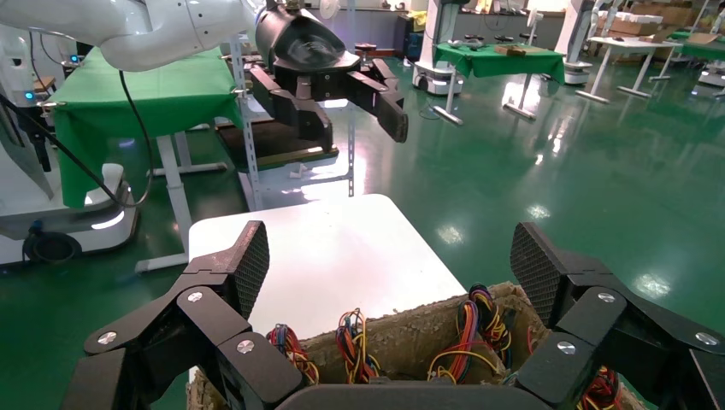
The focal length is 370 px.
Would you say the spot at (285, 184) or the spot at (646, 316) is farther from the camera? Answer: The spot at (285, 184)
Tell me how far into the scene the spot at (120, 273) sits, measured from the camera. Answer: About 1.60 m
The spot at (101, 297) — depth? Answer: About 1.49 m
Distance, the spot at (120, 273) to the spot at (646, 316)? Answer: About 1.90 m
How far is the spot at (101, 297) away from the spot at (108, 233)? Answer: About 0.31 m
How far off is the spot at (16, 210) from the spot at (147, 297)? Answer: About 0.63 m
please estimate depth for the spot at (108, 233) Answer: About 1.66 m
